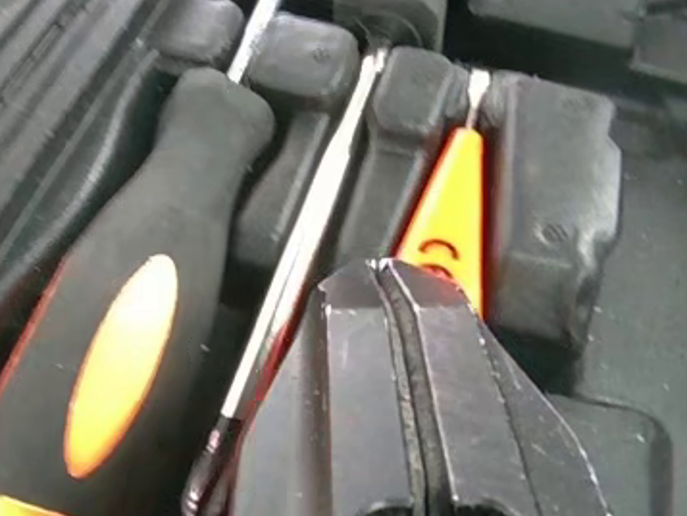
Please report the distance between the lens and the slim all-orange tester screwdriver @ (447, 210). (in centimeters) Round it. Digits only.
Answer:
12
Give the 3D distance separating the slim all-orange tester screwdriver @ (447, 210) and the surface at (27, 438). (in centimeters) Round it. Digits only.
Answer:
7
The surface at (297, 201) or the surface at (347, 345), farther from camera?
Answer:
surface at (297, 201)
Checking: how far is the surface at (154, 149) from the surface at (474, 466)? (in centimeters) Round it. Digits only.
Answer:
8
